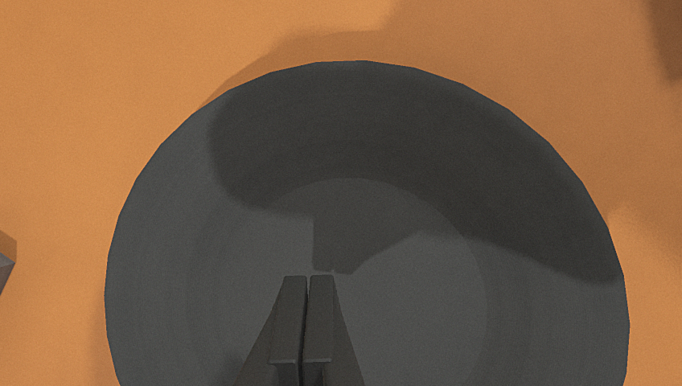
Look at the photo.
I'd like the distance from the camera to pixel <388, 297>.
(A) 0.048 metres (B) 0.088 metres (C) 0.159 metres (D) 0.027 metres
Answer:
(C)
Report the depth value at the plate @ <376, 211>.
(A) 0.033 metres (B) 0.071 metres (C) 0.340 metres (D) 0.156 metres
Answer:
(D)
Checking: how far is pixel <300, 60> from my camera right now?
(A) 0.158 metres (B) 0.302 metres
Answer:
(A)
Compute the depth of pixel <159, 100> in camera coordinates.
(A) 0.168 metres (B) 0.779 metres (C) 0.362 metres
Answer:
(A)
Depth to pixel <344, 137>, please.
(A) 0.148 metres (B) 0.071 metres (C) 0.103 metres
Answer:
(A)
